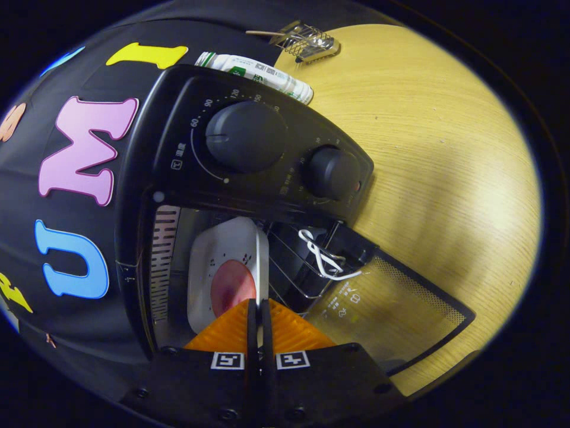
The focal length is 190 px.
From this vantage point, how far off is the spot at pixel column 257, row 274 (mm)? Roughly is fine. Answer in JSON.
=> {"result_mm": 144}
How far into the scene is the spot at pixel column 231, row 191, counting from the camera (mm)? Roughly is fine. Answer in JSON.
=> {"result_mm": 94}
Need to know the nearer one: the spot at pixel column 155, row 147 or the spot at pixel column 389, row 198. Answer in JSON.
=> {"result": "spot at pixel column 155, row 147"}
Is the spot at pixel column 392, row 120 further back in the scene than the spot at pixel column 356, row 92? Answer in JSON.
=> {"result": false}
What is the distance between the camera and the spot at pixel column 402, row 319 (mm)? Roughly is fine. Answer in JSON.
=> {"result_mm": 129}
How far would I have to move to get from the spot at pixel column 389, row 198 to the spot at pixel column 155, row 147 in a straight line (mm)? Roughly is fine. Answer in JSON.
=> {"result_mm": 191}
